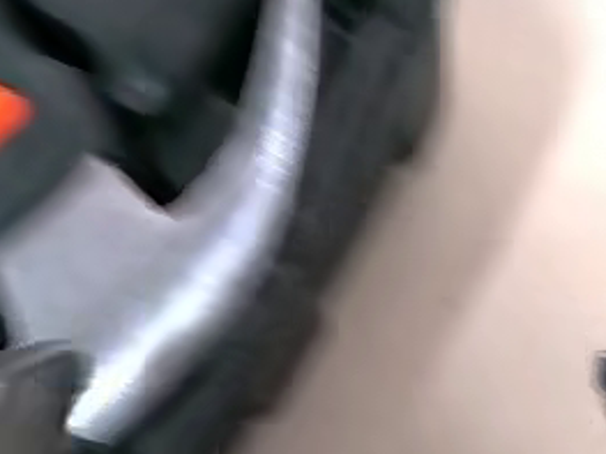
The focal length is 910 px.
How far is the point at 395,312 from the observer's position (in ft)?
0.437

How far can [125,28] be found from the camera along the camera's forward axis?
14.5cm

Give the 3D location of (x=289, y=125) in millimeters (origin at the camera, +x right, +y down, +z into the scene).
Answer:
(-2, -14, 136)

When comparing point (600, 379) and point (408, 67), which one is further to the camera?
point (408, 67)

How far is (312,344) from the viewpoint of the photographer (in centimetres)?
13.5

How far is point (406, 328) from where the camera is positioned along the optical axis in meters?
0.132

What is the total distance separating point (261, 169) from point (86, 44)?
1.49 inches

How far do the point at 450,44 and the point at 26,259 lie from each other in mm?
73

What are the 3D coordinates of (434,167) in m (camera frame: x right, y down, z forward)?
(0.020, -0.009, 0.141)

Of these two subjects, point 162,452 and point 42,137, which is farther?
point 42,137

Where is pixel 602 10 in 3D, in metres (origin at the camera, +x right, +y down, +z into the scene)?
(0.046, -0.033, 0.146)

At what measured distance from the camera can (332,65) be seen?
0.143m

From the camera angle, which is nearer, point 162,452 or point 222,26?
point 162,452

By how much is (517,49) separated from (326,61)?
3.0cm

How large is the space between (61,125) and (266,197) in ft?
0.118

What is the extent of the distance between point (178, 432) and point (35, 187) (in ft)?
0.145

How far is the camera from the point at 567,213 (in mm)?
134

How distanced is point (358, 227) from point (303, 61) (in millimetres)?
27

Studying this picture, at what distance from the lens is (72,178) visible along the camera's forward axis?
0.137 metres

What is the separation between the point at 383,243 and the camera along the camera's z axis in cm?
13.9

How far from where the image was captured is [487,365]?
0.127m
